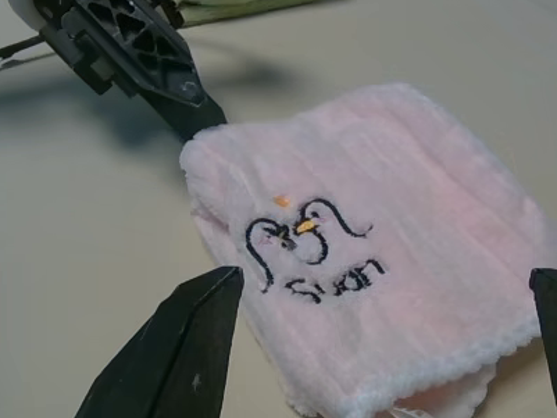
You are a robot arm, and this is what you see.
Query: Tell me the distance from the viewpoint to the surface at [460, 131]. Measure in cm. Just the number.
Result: 27
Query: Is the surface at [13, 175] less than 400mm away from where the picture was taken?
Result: yes
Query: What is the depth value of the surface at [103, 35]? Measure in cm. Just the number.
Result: 27
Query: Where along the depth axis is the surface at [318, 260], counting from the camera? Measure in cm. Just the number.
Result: 22
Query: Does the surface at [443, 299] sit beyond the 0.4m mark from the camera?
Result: no
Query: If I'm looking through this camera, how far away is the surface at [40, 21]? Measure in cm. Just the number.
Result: 30
